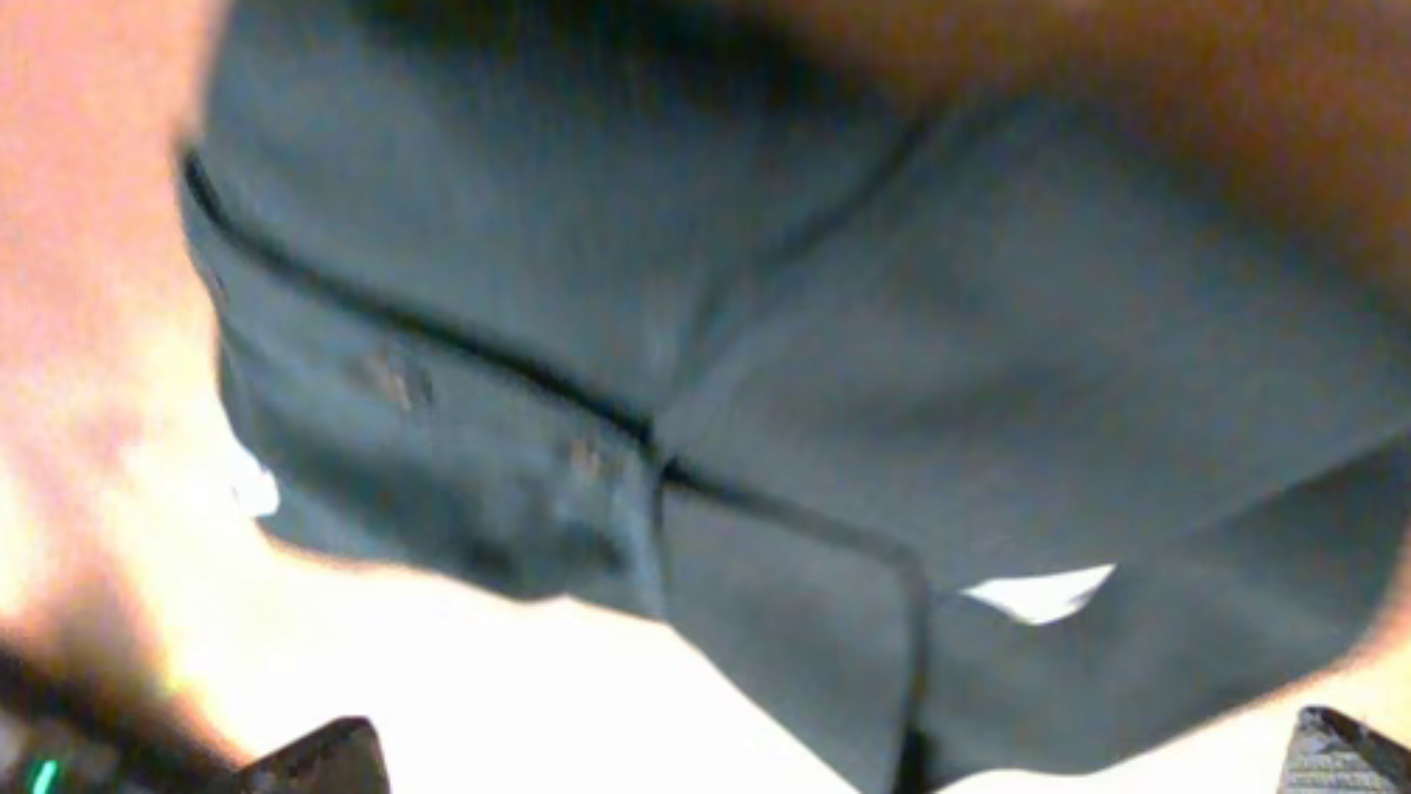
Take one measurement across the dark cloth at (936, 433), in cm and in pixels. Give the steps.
Actual size ≈ 27.2 cm
Edge pixels: (207, 109), (1363, 623)
Size in the image = √((1363 − 207)² + (623 − 109)²) = 1265 px
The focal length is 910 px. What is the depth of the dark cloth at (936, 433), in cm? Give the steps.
Depth = focal length × actual size ÷ size in the image = 910 × 27.2 ÷ 1265 = 19.6 cm
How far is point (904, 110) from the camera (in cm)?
17.8
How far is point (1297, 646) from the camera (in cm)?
19.3
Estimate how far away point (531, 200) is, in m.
0.19
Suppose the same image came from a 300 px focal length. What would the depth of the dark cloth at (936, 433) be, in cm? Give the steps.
Depth = focal length × actual size ÷ size in the image = 300 × 27.2 ÷ 1265 = 6.5 cm
